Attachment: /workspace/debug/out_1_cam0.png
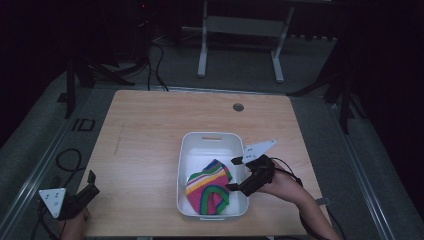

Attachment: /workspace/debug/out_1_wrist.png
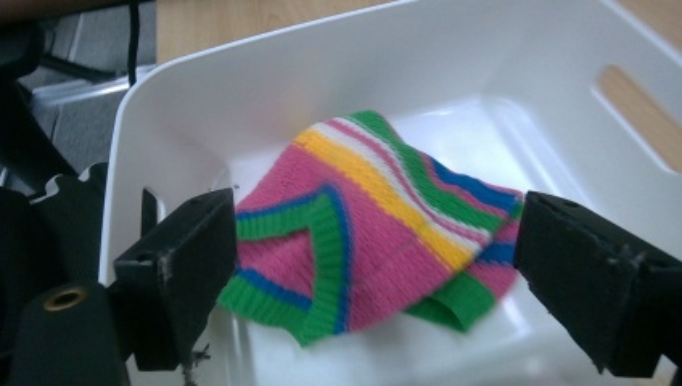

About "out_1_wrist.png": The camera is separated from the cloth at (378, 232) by 18.4 centimeters.
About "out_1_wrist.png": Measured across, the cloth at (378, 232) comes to 16.5 centimeters.
